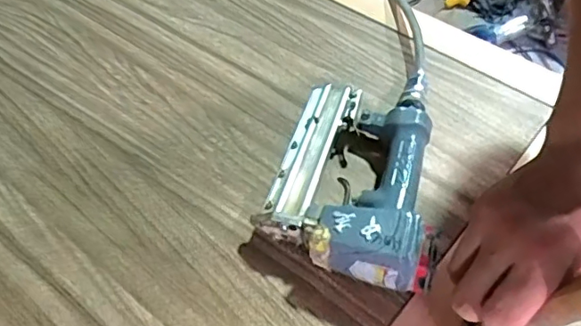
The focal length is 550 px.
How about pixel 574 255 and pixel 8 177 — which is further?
pixel 8 177

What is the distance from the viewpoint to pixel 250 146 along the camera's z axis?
1.762ft

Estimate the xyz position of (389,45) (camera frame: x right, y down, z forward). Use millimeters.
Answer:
(110, -130, 611)

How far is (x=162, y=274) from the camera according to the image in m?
0.456

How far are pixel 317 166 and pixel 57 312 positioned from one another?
0.244 meters

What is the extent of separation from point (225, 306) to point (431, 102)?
0.934 feet

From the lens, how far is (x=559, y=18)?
1.640 metres

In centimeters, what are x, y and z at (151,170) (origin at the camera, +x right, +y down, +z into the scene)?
(-13.2, 0.7, 52.4)

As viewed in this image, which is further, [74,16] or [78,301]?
[74,16]

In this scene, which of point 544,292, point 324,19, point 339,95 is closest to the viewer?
point 544,292

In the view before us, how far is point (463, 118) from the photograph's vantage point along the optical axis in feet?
1.802

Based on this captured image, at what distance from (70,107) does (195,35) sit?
0.161 metres

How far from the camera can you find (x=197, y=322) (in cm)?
43.0

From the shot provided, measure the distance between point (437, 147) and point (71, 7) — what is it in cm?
47.5

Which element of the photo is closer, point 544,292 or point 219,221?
point 544,292

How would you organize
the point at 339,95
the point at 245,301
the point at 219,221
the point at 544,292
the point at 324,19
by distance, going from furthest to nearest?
the point at 324,19 → the point at 339,95 → the point at 219,221 → the point at 245,301 → the point at 544,292

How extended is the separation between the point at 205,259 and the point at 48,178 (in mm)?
184

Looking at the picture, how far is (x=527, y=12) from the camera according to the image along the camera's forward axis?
5.572ft

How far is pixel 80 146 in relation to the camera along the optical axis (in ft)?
1.791

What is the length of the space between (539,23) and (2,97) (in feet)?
5.153

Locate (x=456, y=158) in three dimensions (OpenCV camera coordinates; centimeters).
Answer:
(15.6, -0.4, 51.8)

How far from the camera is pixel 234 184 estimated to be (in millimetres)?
510

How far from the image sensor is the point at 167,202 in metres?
0.501
